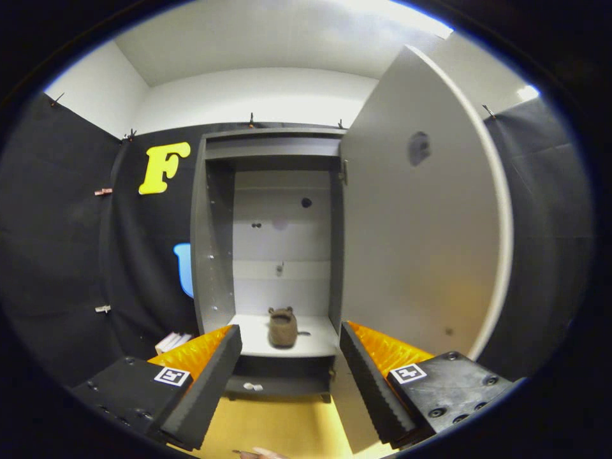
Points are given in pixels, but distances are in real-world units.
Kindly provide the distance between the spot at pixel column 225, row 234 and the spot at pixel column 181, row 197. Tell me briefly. They're about 38 cm apart.
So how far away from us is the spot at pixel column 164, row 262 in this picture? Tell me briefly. Around 75 cm.
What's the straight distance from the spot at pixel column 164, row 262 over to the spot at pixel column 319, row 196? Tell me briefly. approx 73 cm
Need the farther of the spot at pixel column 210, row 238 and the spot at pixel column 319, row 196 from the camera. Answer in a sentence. The farther one is the spot at pixel column 319, row 196.
